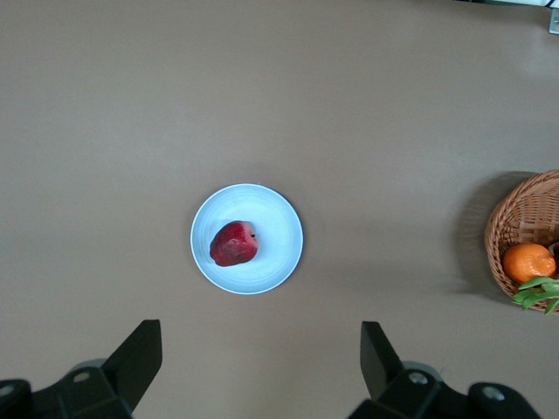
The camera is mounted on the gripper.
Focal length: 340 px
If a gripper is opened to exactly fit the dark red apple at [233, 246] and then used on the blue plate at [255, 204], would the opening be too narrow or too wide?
too narrow
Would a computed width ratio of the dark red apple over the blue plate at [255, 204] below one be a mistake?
no
